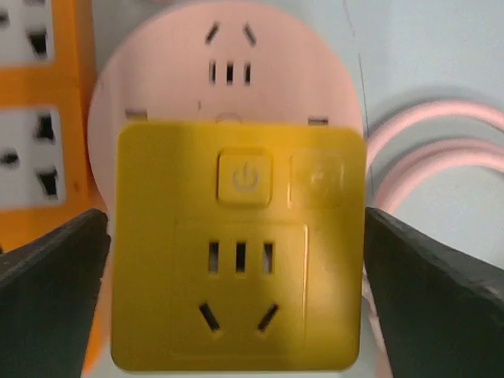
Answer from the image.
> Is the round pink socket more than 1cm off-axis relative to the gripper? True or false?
True.
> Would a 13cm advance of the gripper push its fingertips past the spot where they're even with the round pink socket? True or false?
True.
